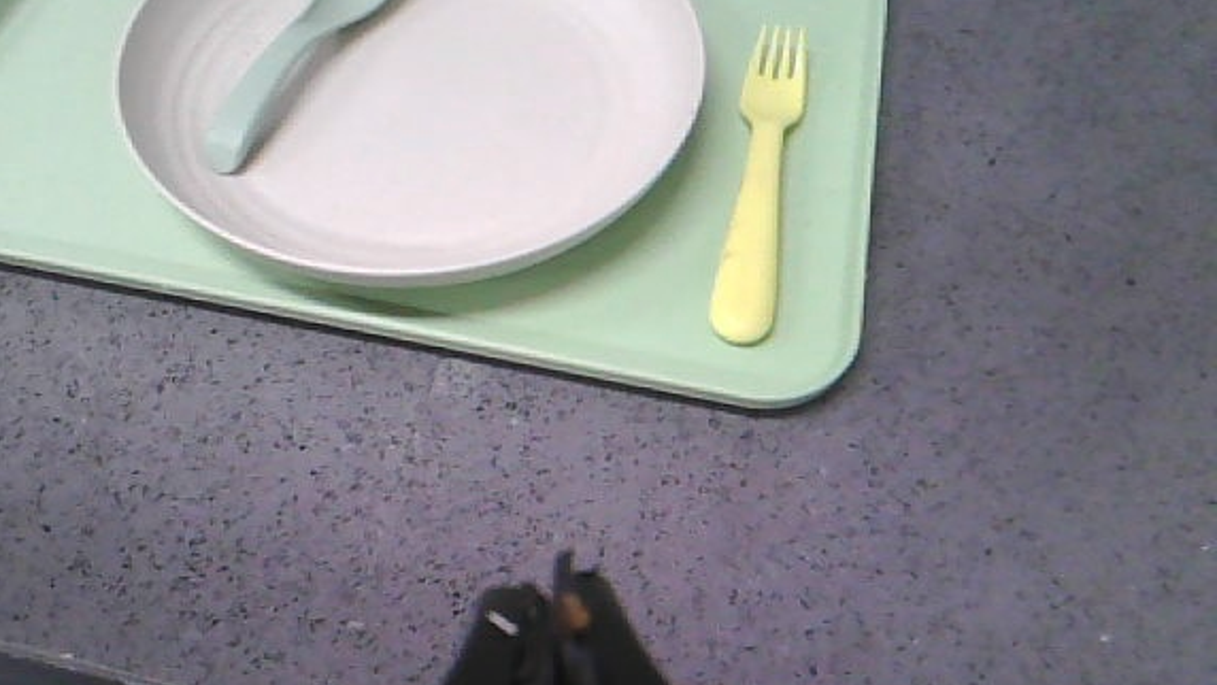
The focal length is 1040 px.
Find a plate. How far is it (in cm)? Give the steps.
Position in the image: (473, 130)
Edge pixels: (118, 88), (701, 88)
Apparent size = 701 - 118 = 583 px
Physical size ≈ 21.6 cm
Distance = focal length × physical size / apparent size = 1040 × 21.6 / 583 = 38.5 cm
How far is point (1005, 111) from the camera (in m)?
0.427
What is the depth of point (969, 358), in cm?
36.3
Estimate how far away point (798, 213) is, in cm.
39.5
